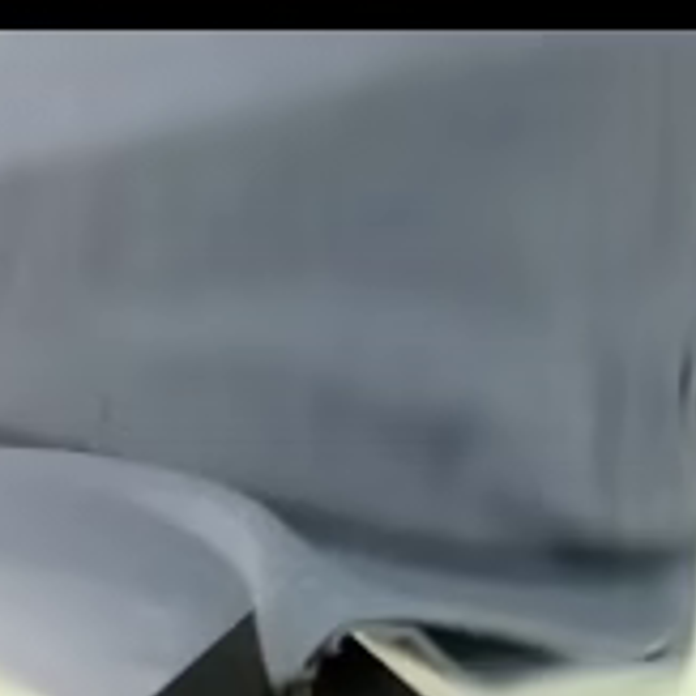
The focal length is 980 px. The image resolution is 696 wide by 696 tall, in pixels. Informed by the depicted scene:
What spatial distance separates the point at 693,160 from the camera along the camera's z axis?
8.57 inches

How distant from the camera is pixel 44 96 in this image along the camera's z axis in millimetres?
285

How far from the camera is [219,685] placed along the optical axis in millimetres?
144

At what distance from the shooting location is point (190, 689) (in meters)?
0.15
